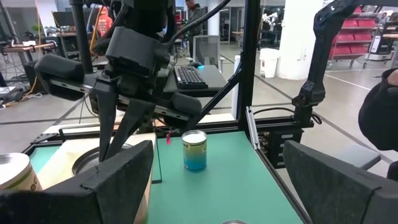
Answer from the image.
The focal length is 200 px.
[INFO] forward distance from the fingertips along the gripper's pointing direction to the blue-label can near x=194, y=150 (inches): 14.5
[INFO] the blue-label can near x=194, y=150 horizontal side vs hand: left
